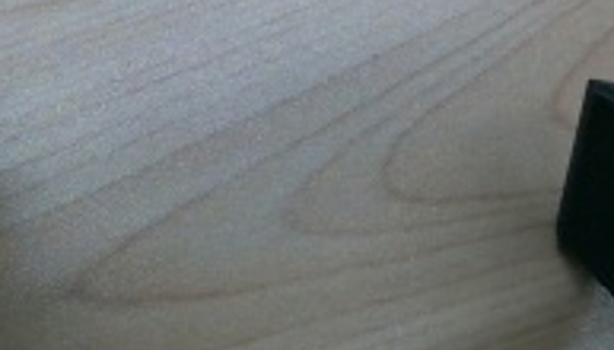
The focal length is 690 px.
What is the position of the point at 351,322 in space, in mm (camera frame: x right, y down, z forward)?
(5, 19, 96)

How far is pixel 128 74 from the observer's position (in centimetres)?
10.3

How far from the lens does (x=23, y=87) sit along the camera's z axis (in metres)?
0.099

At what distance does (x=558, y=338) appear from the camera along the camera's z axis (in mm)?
100

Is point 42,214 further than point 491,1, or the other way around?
point 491,1

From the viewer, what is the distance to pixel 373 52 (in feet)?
0.363

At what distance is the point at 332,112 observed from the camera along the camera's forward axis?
4.18 inches

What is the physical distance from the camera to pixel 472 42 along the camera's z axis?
0.114 metres

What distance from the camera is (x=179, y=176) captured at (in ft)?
0.325

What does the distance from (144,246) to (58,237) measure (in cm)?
1.2

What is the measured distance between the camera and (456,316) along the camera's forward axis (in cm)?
9.9

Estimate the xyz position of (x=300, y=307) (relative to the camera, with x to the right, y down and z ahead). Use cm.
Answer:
(-0.1, 1.8, 9.6)

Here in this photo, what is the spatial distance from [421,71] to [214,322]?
5.0cm

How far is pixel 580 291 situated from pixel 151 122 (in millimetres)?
64

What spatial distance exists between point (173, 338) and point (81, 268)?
0.052ft

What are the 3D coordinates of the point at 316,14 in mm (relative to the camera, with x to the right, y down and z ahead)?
(1, -26, 112)

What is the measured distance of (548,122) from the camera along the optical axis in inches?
4.37

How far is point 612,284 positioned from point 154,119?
6.3 cm

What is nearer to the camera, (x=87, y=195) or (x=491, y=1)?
(x=87, y=195)

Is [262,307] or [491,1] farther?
[491,1]
